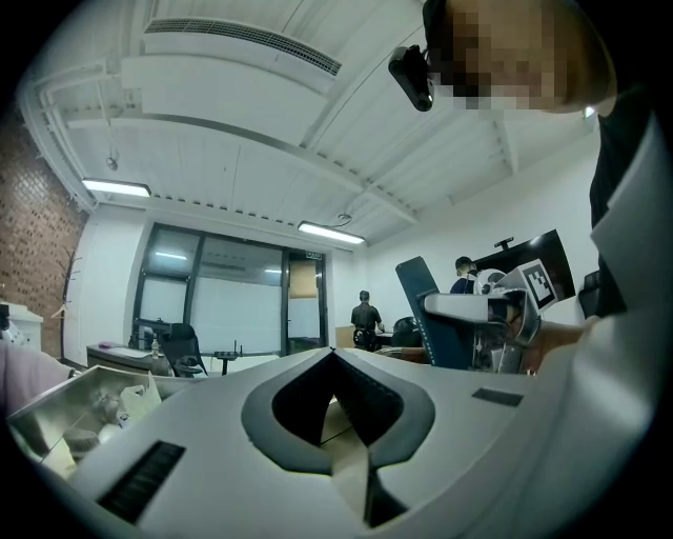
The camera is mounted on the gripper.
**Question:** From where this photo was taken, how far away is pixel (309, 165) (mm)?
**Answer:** roughly 1657mm

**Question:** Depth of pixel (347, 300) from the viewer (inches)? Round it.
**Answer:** roughly 149in

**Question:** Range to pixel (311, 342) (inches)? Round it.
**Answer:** roughly 128in

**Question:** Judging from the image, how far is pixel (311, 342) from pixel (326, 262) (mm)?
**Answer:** roughly 1909mm

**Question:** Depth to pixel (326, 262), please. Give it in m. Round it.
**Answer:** roughly 3.92m

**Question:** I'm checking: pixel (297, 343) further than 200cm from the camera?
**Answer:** yes

